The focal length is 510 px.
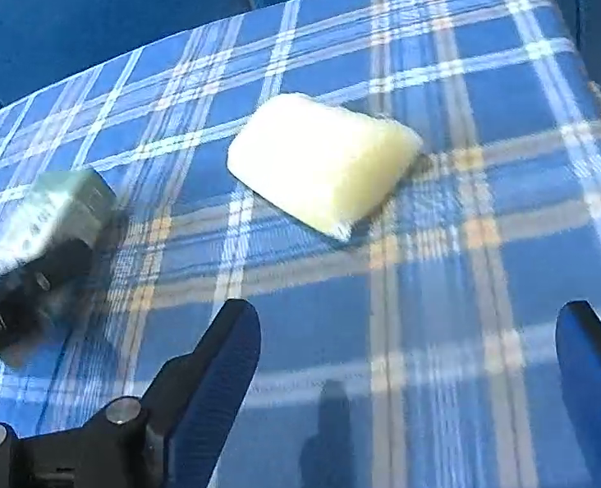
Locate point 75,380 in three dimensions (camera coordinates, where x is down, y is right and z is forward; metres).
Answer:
(0.066, -0.108, 0.216)

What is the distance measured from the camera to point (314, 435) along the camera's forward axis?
0.159 m

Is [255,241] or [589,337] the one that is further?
[255,241]

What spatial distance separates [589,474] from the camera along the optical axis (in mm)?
115

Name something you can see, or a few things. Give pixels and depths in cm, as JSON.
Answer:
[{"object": "yellow sponge", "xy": [328, 163], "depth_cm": 19.3}, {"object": "blue plaid cloth", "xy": [419, 43], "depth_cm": 26.1}]

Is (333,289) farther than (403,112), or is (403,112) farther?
(403,112)

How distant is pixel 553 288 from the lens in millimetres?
152

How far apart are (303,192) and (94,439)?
0.141m

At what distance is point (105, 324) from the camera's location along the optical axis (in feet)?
0.751

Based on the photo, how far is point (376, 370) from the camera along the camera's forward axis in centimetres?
16.4

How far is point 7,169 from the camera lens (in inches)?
15.20

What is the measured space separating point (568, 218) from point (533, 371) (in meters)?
0.061

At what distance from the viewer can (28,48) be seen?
1.822 feet

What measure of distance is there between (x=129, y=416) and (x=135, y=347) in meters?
0.139

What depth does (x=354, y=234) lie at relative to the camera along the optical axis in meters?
0.201

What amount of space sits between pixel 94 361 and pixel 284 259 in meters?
0.104

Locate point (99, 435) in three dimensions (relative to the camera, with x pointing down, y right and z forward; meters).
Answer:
(0.033, -0.035, 0.077)

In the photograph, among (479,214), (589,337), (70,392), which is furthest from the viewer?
(70,392)
